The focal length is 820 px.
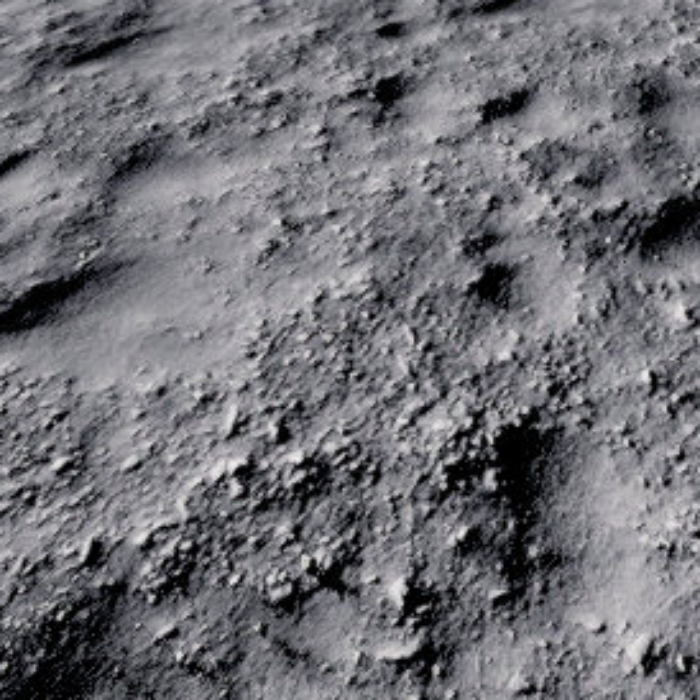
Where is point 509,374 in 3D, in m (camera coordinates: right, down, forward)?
(0.85, 0.12, 4.33)

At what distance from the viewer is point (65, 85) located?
7506 millimetres

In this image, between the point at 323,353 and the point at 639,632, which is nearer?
the point at 639,632

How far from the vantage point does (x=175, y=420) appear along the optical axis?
428cm

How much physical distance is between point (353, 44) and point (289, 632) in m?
5.91

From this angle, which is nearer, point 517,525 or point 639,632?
point 639,632

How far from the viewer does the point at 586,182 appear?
5.60 metres

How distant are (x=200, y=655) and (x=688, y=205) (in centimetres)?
407

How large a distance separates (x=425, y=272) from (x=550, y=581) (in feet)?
7.07

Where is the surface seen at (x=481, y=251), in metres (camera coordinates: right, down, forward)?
(0.83, -0.63, 5.12)

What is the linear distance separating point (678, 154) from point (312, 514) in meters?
3.87

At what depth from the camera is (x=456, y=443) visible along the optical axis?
403 centimetres

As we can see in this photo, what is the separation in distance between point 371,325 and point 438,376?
1.82 feet

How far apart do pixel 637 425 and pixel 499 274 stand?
1.34m

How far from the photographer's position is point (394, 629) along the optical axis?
3.36 m

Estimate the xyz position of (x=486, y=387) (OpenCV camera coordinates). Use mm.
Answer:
(716, 186, 4282)

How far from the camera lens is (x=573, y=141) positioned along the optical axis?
19.8 ft

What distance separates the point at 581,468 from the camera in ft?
12.7

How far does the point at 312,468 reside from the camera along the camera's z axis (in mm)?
3981

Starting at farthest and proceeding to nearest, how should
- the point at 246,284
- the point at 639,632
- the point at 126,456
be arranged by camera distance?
the point at 246,284 → the point at 126,456 → the point at 639,632

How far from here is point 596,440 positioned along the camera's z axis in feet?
13.0

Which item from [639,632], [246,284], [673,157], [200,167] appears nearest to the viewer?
[639,632]

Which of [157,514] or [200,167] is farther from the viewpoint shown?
[200,167]
